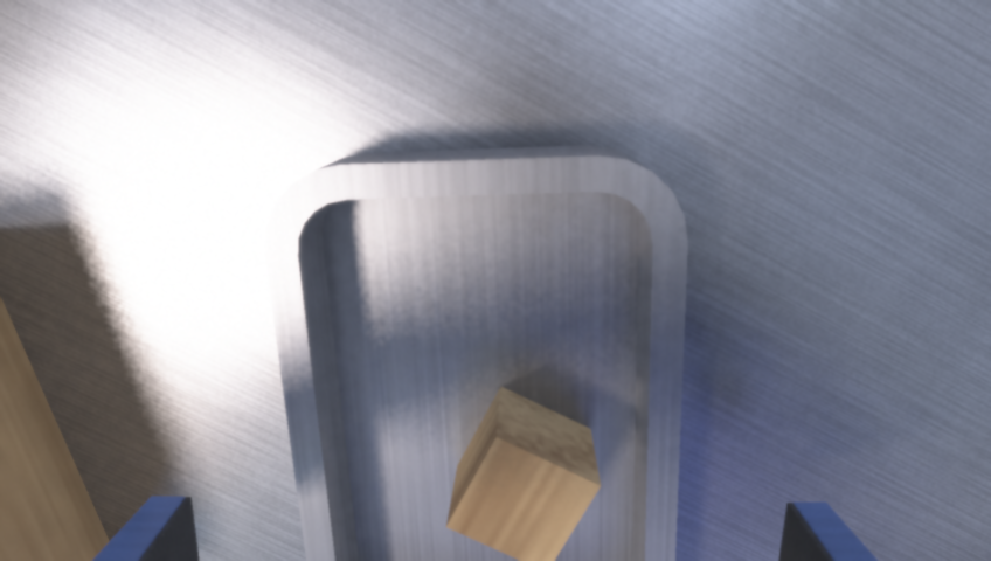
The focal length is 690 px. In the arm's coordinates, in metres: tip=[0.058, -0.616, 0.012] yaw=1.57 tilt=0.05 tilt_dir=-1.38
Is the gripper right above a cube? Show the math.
Cube: at (524, 479)
Where the gripper would land: (491, 510)
Error right in the image ≈ 0.005 m
Error up in the image ≈ 0.007 m
Image right, in the arm's axes = (cos(yaw), sin(yaw)) = (cos(1.57), sin(1.57)) = (0.001, 1.000)
Image up, in the arm's axes = (-sin(yaw), cos(yaw)) = (-1.000, 0.001)
Move = error right * image right + error up * image up = 0.005 * (0.001, 1.000) + 0.007 * (-1.000, 0.001) = (-0.007, 0.005) m
New position = tip + move = (0.058, -0.616) + (-0.007, 0.005) = (0.051, -0.611) m
Distance to move = sqrt((-0.007)^2 + 0.005^2) = 0.009 m
Lined up (within 0.02 m)? 0.009 < 0.02, so yes
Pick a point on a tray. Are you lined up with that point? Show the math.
Tray: at (470, 325)
Where the gripper would land: (491, 510)
Error right in the image ≈ -0.006 m
Error up in the image ≈ 0.027 m
Image right, in the arm's axes = (cos(yaw), sin(yaw)) = (cos(1.57), sin(1.57)) = (0.001, 1.000)
Image up, in the arm's axes = (-sin(yaw), cos(yaw)) = (-1.000, 0.001)
Move = error right * image right + error up * image up = -0.006 * (0.001, 1.000) + 0.027 * (-1.000, 0.001) = (-0.027, -0.006) m
New position = tip + move = (0.058, -0.616) + (-0.027, -0.006) = (0.031, -0.622) m
Distance to move = sqrt((-0.027)^2 + (-0.006)^2) = 0.028 m
Lined up (within 0.02 m)? 0.028 >= 0.02, so no
